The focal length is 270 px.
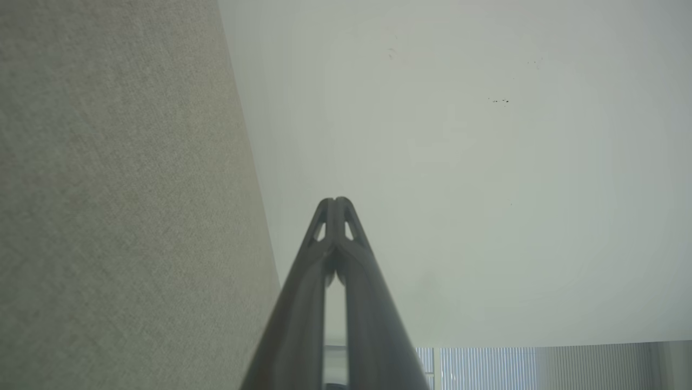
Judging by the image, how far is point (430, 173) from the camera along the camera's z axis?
0.678 meters

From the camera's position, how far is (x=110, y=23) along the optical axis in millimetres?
143

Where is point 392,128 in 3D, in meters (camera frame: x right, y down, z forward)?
(0.107, -0.134, 0.611)

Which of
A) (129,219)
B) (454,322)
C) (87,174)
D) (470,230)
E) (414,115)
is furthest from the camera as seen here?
(454,322)

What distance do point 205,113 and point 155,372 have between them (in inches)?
8.28

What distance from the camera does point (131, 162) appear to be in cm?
16.0

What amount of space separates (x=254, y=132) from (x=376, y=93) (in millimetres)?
291

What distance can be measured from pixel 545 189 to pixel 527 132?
18.9 centimetres

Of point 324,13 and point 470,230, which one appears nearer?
point 324,13

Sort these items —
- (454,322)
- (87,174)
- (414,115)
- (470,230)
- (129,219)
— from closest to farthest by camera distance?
(87,174) < (129,219) < (414,115) < (470,230) < (454,322)

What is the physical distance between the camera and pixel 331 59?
52.9 centimetres

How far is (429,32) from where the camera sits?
1.640 feet

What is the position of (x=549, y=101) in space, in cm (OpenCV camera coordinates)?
(44.6, -18.6, 56.5)

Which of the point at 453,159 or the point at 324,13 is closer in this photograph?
the point at 324,13

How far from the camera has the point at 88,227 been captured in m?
0.134

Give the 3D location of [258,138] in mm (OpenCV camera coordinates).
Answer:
(-207, -112, 626)

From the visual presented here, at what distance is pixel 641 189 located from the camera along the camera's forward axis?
2.144 feet

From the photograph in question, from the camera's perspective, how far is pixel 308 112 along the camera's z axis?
59.1 centimetres

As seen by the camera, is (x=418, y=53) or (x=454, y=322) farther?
(x=454, y=322)

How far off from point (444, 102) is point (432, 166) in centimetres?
16.0

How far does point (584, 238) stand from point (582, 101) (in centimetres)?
45.8

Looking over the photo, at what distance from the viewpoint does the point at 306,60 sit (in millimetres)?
529

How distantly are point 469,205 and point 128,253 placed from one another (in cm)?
74.3
